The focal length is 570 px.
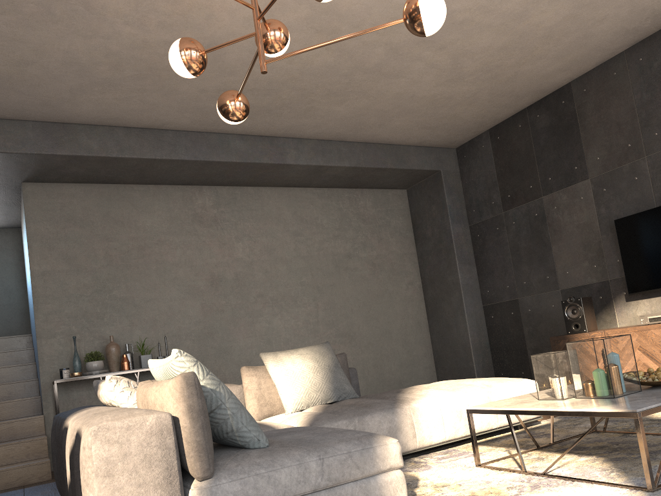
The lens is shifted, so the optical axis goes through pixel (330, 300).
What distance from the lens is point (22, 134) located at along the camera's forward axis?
4880 mm

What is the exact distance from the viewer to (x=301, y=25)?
4113 millimetres

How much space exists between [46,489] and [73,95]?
3097mm

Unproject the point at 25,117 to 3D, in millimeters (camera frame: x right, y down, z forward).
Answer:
(-2600, -1560, 4859)

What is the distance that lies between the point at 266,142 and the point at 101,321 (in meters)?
2.48

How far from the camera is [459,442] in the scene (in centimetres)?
372

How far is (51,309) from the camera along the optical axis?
5451 mm

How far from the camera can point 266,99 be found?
5186mm

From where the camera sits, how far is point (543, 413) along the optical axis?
8.12 feet

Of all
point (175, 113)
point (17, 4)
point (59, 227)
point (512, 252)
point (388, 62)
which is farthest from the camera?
point (512, 252)

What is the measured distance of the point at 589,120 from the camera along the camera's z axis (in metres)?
5.60

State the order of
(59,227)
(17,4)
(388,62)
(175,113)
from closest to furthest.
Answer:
(17,4) < (388,62) < (175,113) < (59,227)

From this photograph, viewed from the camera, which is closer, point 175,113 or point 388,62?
point 388,62

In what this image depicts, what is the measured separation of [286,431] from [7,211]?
17.4 ft

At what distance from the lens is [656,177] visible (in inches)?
200

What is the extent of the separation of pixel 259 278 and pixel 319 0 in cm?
390

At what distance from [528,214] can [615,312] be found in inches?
57.8

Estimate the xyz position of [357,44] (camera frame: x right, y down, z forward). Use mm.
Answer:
(211, -2007, 4481)

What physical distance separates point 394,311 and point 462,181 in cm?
186

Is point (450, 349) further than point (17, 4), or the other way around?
point (450, 349)

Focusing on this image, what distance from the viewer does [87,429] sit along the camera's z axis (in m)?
1.79

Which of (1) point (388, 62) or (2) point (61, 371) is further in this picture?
(2) point (61, 371)

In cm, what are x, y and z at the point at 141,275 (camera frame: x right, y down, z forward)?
(-196, -26, 590)
